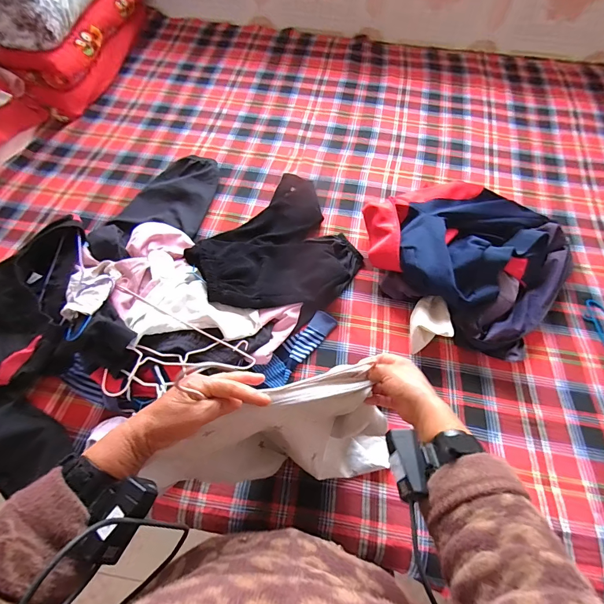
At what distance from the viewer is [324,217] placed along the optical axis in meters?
1.00

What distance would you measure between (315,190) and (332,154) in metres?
0.20

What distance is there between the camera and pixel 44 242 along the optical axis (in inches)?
32.65

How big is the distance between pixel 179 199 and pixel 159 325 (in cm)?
44.5

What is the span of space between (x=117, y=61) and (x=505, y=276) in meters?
1.49

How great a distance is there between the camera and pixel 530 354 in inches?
32.50

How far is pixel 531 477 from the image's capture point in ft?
2.26

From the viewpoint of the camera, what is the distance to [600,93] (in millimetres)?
1299

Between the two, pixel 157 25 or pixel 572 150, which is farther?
pixel 157 25

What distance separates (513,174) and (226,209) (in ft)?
2.99

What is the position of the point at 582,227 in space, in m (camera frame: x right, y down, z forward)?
(0.812, -0.215, 1.014)

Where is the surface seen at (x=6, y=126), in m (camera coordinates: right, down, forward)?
(-0.880, -0.522, 1.045)

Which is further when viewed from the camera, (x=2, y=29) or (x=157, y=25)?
(x=157, y=25)

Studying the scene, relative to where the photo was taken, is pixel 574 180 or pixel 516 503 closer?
pixel 516 503

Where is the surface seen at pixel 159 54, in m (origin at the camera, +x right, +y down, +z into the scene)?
(-0.555, -0.963, 1.366)

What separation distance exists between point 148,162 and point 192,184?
19.4 centimetres

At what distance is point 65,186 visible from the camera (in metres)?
1.04

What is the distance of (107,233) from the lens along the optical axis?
87.4 centimetres

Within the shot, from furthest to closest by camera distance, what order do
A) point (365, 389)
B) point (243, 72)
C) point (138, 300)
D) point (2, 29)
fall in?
point (243, 72), point (2, 29), point (138, 300), point (365, 389)

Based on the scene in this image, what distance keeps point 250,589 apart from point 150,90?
58.57 inches

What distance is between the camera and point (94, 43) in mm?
1165

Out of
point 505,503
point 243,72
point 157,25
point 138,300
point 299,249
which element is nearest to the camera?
point 505,503

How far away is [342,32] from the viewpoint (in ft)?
4.88
